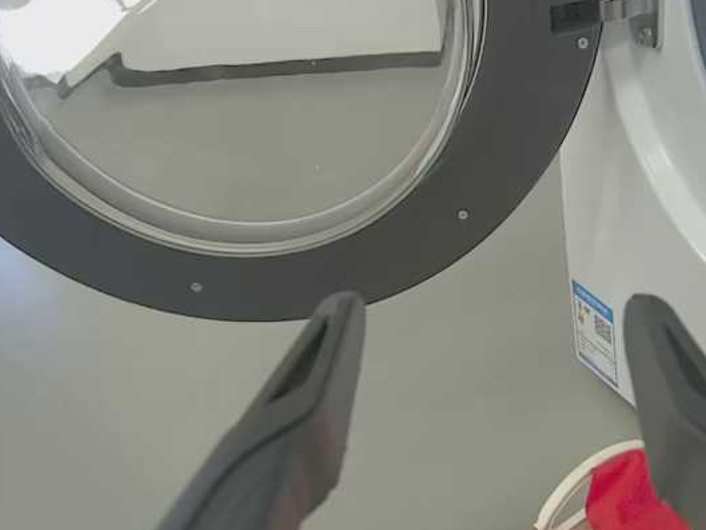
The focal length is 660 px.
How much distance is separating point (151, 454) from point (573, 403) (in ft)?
1.417

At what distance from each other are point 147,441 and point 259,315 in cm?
31.2

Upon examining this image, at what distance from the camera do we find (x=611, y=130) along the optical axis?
0.456 meters

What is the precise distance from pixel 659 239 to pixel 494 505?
0.924 feet

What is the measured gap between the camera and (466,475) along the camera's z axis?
61.5 cm

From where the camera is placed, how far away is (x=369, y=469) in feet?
2.136

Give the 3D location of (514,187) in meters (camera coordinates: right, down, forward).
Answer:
(0.116, -0.055, 0.458)

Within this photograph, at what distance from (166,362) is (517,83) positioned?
59.4 cm

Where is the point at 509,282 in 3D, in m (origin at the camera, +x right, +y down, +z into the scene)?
(0.203, 0.024, 0.834)

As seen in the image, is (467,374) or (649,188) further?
(467,374)

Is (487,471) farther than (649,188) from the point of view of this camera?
Yes

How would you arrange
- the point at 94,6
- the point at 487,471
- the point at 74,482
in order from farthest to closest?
the point at 74,482 > the point at 487,471 > the point at 94,6

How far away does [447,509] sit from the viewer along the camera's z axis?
59.1 cm

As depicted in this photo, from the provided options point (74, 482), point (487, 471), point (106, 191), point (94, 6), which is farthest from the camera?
point (74, 482)

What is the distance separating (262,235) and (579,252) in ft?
0.953

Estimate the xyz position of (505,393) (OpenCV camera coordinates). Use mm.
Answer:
(161, 135, 686)

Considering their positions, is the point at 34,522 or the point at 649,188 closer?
the point at 649,188

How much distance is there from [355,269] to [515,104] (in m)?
0.165

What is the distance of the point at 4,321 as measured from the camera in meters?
0.999

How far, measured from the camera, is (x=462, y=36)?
380 millimetres

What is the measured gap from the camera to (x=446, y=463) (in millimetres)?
633

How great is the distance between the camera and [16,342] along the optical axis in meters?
0.946

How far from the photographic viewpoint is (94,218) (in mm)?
446
